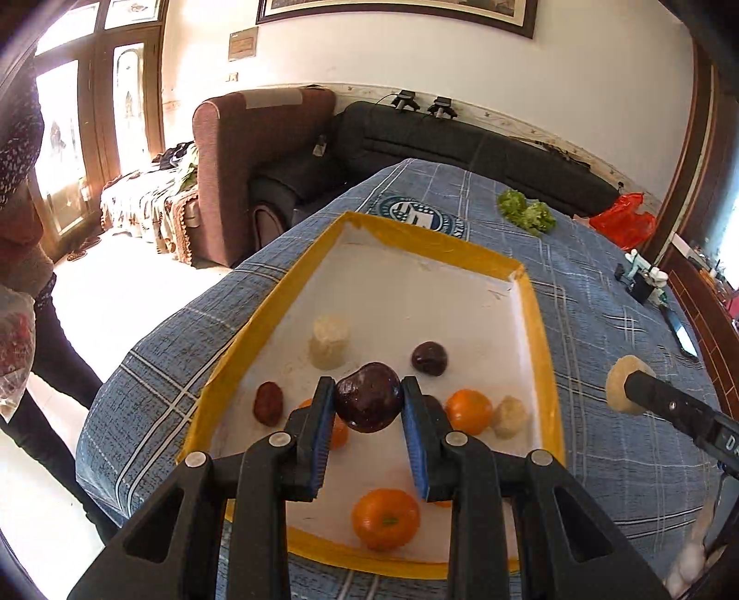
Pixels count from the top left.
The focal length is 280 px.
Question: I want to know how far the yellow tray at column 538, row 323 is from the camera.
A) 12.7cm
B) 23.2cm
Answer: B)

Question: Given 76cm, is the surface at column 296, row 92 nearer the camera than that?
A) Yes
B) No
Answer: B)

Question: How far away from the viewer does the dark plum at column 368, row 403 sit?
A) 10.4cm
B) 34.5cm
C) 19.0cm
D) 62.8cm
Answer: A)

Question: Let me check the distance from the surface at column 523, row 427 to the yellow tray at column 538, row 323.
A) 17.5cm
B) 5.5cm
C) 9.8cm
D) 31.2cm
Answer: C)

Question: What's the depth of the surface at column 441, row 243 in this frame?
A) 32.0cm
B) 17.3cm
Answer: A)

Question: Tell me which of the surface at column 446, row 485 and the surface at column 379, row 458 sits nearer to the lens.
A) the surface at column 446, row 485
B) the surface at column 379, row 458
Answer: A)

